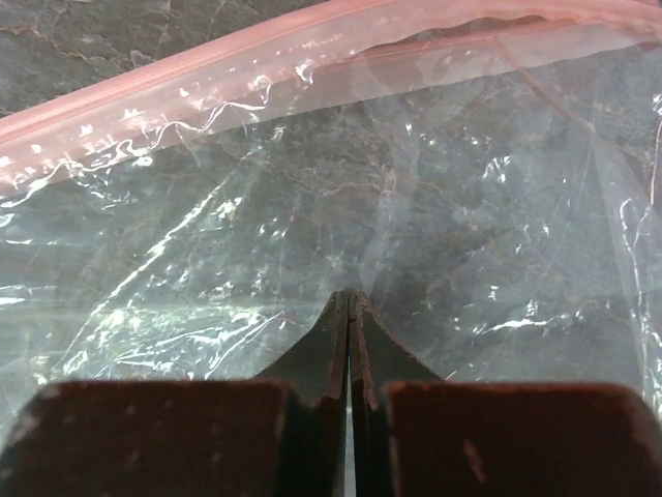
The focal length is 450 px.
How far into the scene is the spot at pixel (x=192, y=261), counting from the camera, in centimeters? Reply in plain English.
I'd estimate 15.3 cm.

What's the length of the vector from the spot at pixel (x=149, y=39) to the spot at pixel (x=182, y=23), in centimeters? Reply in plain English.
Somewhere around 1.2 cm.

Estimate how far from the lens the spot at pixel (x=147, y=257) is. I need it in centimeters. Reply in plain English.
15.2 cm or so.

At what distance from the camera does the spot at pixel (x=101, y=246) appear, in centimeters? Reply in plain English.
Maybe 15.2 cm.

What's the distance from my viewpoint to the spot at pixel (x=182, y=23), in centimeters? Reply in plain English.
Approximately 14.9 cm.

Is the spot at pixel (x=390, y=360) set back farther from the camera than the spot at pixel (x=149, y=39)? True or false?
false

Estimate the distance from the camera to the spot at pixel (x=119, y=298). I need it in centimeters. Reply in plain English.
Looks like 15.3 cm.

